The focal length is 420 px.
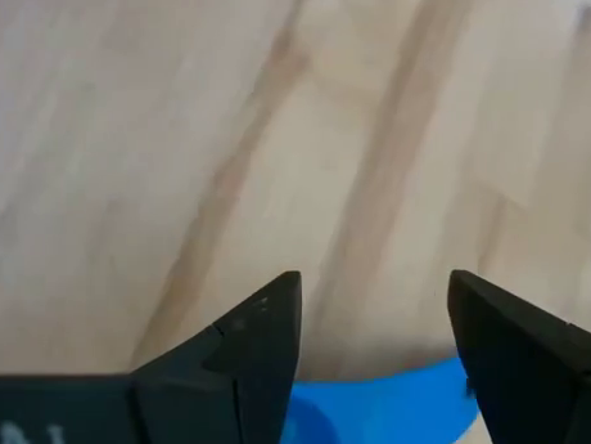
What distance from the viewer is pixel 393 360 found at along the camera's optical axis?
0.526 feet

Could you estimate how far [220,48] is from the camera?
143mm

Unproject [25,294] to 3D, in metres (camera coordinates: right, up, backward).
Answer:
(-0.074, -0.020, -0.121)

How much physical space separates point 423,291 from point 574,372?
11.3 cm

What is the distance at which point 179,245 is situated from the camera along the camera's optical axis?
13.5cm

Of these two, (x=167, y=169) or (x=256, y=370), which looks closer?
(x=256, y=370)

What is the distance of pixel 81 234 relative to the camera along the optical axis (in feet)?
0.414

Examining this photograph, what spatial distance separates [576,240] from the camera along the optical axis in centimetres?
20.3

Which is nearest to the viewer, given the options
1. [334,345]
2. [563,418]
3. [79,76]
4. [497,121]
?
[563,418]

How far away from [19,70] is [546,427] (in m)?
0.151

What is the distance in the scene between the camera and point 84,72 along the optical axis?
12.9cm

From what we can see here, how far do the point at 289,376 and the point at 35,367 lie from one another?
7.5cm

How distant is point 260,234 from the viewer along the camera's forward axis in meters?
0.145

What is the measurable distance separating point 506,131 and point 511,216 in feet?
0.133

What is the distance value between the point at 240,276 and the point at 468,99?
12.7cm

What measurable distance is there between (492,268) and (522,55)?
10.7 cm

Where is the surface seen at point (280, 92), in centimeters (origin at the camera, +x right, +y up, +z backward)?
(-0.5, 4.6, -15.0)

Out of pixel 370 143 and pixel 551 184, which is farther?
pixel 551 184

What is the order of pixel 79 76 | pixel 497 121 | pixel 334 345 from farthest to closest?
pixel 497 121, pixel 334 345, pixel 79 76

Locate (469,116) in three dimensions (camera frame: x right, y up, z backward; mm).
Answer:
(79, 48, -181)

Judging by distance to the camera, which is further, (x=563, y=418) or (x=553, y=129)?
(x=553, y=129)

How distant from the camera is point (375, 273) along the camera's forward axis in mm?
160

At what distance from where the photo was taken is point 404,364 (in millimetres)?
162
